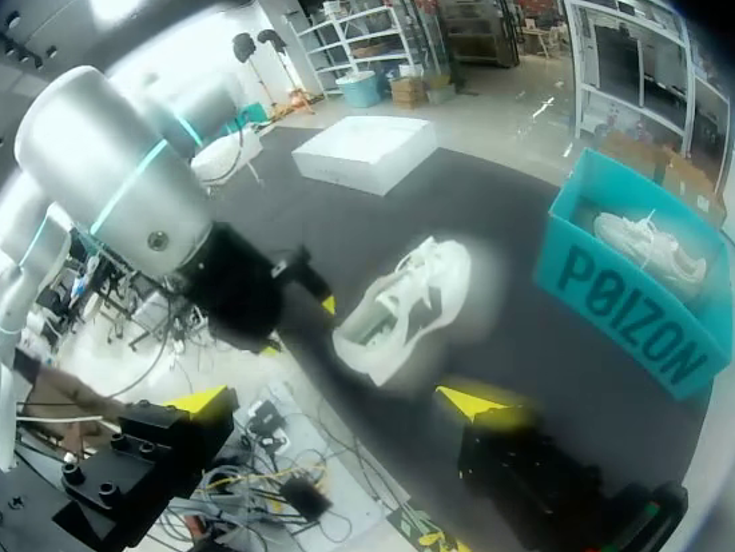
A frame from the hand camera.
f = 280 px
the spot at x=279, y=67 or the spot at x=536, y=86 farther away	The spot at x=279, y=67.
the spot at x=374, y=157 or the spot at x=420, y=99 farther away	The spot at x=420, y=99.
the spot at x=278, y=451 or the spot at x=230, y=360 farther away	The spot at x=230, y=360.
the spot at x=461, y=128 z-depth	7.8 ft.
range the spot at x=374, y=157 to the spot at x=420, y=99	10.0 ft.
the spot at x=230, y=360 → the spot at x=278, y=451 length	2.3 ft.
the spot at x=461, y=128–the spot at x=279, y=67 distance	11.1 ft.
